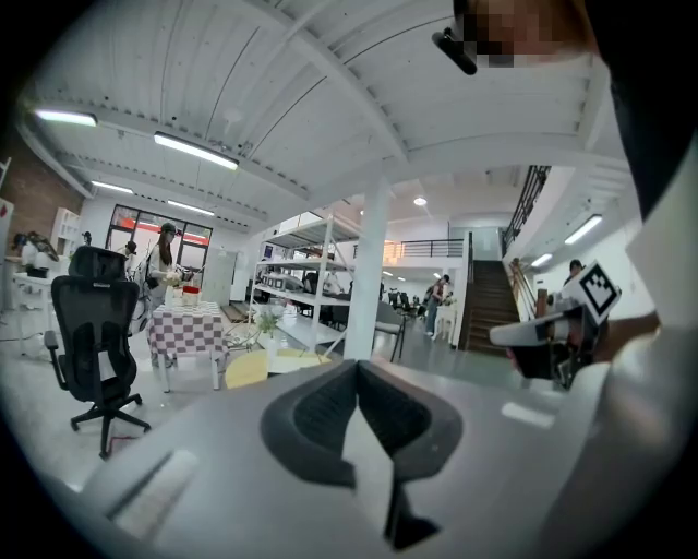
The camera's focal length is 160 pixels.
The actual distance between the white pillar at column 366, row 274 and the point at column 417, row 357 is close to 5.2 feet.
The depth of the point at column 417, row 357 is 7.5 feet.
The camera sees the point at column 410, row 204 at a depth of 22.0 feet.
Checking the point at column 256, row 186 against the white pillar at column 366, row 274, the farther from the camera turns out to be the point at column 256, row 186.
Looking through the camera, the point at column 349, row 132 is about 4.9 feet away.
The straight-line distance between the point at column 326, row 257 and the point at column 410, row 204 is 21.8 feet.
The distance from the point at column 349, row 132 to the point at column 371, row 308 is 6.7 feet.
